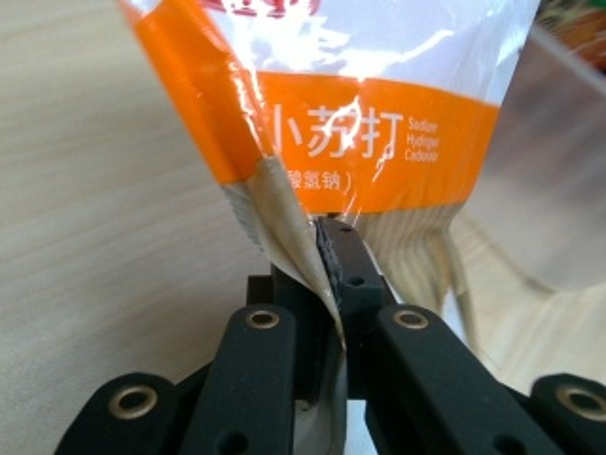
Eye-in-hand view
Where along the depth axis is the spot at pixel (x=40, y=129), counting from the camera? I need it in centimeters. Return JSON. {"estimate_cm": 18.0}
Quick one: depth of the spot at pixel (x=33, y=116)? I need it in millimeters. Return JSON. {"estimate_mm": 182}
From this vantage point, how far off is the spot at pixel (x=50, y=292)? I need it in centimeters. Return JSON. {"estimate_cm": 14.3}
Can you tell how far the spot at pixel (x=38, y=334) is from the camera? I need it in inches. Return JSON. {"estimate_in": 5.3}
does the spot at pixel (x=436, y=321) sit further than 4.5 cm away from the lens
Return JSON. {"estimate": true}
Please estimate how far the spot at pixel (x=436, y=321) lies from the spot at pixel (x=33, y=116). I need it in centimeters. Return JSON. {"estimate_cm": 19.6}
